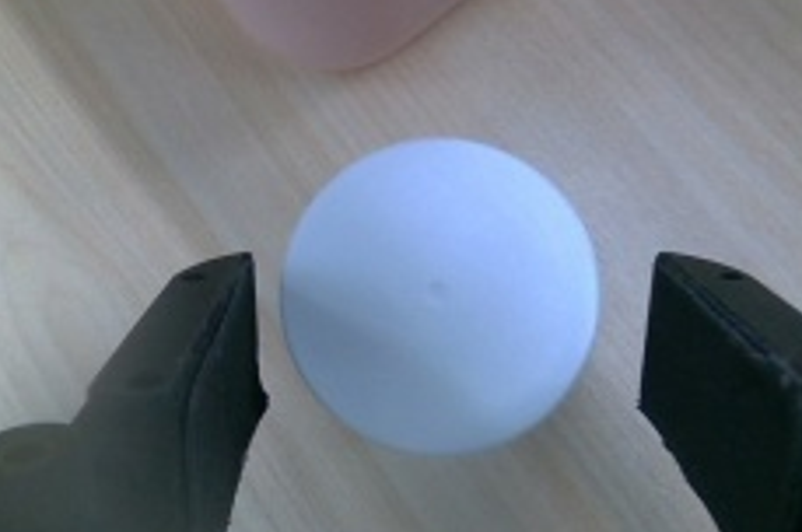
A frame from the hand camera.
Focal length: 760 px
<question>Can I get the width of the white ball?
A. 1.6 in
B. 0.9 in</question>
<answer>A</answer>
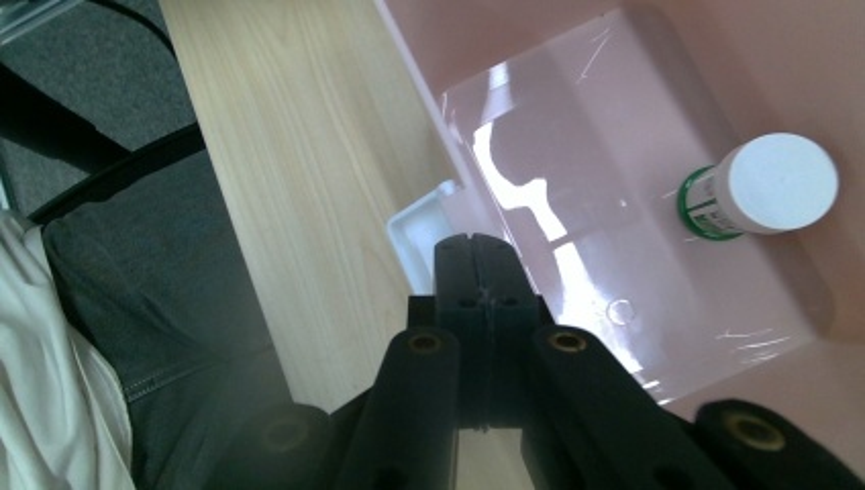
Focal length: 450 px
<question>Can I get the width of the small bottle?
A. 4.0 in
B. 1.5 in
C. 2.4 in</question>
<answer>B</answer>
